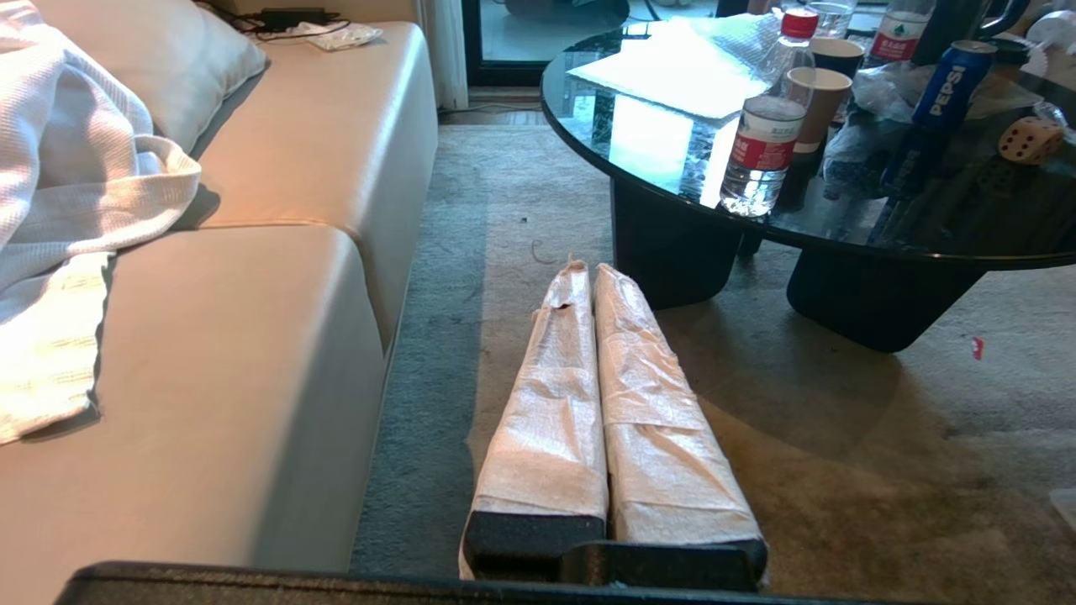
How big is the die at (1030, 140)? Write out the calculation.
Actual span ≈ 6.2 cm
Opposite edges: (1023, 164), (1038, 118)
Span in pixels = √((1038 - 1023)² + (164 - 118)²) = 48 px
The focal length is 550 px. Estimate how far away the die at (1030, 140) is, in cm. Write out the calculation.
Depth = focal length × actual span / span in pixels = 550 × 6.2 / 48 = 71.0 cm
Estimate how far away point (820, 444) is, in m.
0.95
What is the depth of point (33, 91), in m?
0.53
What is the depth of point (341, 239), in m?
0.64
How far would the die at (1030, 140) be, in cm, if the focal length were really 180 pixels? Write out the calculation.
Depth = focal length × actual span / span in pixels = 180 × 6.2 / 48 = 23.2 cm
